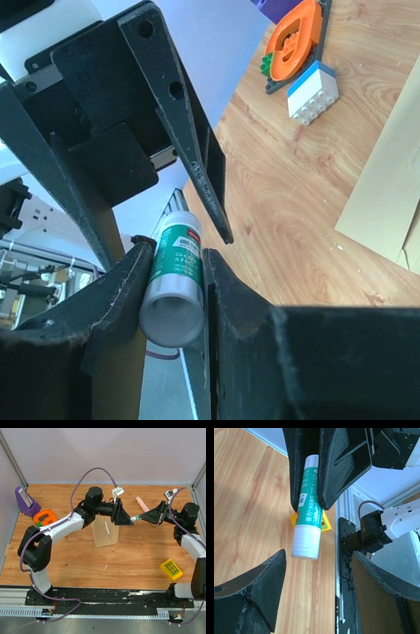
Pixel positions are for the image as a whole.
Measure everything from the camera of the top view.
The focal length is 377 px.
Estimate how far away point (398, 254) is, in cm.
34.7
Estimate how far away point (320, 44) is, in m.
0.571
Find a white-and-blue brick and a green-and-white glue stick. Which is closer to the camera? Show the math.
White-and-blue brick: pixel (312, 92), depth: about 50.3 cm
Green-and-white glue stick: pixel (175, 276), depth: about 11.6 cm
Comparison: 11.6 < 50.3
Answer: green-and-white glue stick
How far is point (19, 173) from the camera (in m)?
0.403
